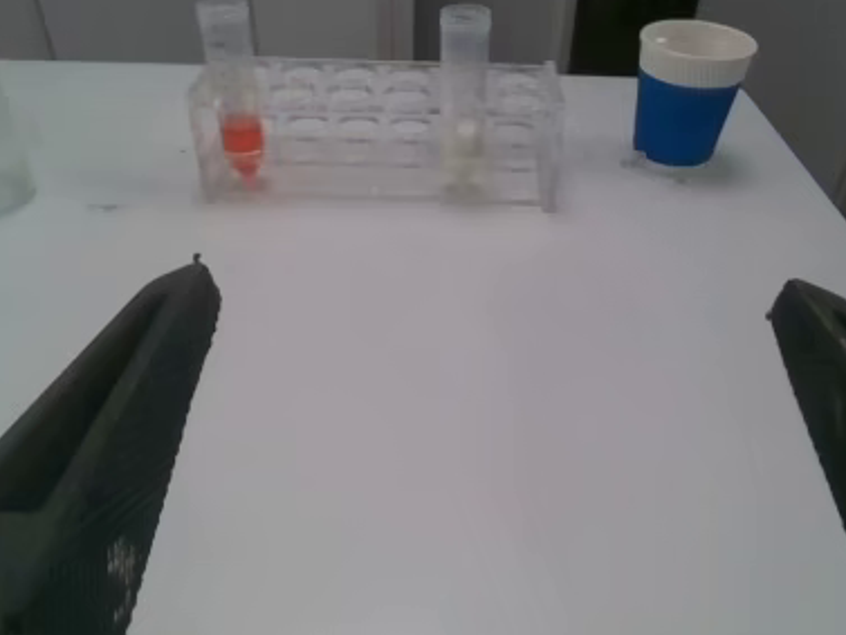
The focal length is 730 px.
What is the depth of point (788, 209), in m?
0.496
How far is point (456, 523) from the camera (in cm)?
30.2
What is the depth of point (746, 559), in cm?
29.1
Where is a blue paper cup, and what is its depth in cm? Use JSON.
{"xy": [696, 52], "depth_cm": 51.9}
